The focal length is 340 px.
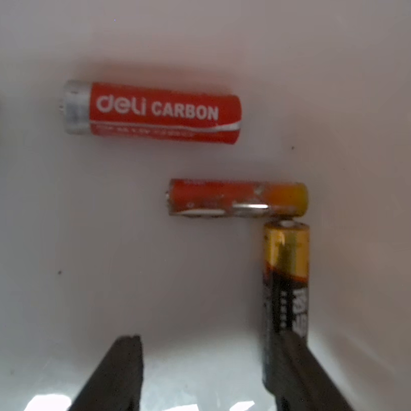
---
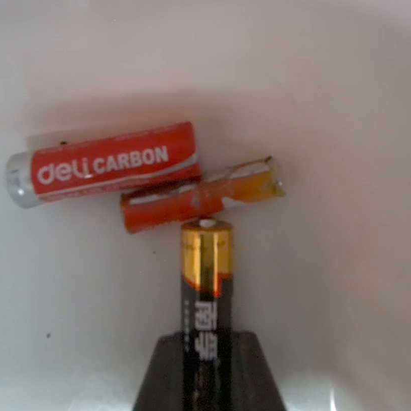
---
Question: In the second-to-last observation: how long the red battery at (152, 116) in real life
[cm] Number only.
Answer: 5

